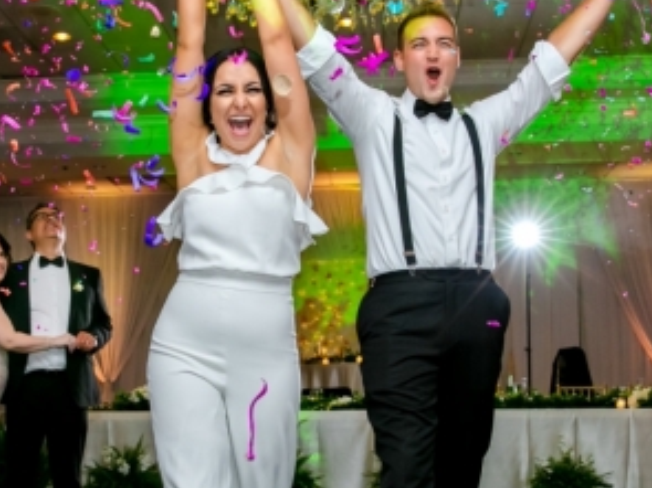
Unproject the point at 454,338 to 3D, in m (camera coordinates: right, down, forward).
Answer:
(0.37, 0.28, 3.13)

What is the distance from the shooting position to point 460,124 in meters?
3.38

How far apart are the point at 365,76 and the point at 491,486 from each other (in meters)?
5.45

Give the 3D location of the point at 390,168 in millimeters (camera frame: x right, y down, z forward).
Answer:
(193, -228, 3274)

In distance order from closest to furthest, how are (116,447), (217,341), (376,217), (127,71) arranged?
1. (217,341)
2. (376,217)
3. (116,447)
4. (127,71)

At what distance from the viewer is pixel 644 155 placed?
14.3 meters

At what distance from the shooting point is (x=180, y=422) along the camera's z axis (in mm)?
2730

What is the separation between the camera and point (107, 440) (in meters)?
8.09

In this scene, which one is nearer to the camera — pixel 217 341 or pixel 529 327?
pixel 217 341

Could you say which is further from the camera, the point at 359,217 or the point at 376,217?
the point at 359,217

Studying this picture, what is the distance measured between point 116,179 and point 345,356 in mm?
4087

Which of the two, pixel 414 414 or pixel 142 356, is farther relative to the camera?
pixel 142 356

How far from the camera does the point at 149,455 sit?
7.99m

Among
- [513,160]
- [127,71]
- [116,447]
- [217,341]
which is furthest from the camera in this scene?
[513,160]

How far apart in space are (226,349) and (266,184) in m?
0.47

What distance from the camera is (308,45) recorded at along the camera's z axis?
10.7 feet

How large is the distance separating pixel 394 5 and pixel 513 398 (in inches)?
133

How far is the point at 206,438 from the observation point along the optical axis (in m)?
2.74

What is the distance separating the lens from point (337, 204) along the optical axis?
51.7 feet

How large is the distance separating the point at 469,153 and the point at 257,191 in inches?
31.4

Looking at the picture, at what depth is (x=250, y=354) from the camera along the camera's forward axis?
2.79 m

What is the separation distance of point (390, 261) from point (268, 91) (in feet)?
2.05

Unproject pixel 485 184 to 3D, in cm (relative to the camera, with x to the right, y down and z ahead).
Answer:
(48, -18, 329)
